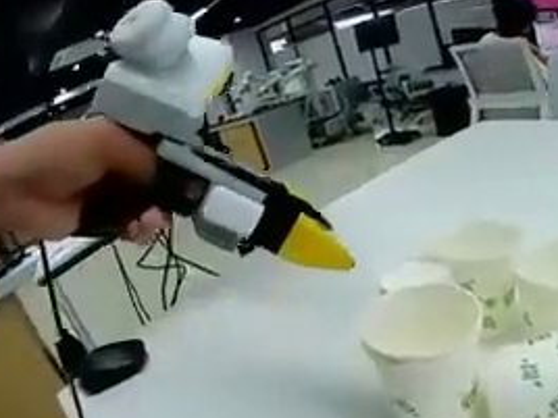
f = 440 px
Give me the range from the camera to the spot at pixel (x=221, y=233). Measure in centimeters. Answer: 25.3
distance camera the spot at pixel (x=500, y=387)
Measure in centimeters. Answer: 21.4
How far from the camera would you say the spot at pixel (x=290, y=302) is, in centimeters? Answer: 49.6
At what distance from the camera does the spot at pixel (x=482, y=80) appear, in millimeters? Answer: 1951
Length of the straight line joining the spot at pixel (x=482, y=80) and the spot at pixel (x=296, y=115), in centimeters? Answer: 327.6
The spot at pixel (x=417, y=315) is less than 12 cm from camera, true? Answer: no
